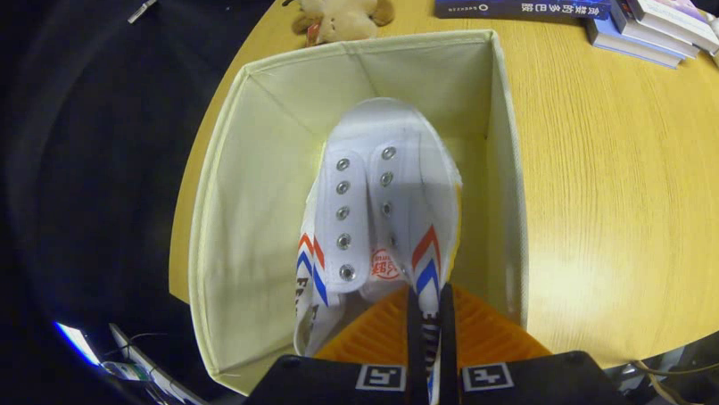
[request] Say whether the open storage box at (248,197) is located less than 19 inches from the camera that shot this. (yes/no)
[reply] yes
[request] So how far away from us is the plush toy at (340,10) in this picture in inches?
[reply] 14.1 inches
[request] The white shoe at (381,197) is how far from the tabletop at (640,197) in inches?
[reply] 11.9 inches
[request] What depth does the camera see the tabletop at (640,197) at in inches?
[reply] 8.4 inches
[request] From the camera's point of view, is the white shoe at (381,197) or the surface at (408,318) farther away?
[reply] the white shoe at (381,197)
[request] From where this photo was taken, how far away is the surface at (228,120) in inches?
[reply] 8.0 inches
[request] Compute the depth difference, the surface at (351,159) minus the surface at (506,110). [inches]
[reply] 1.5 inches
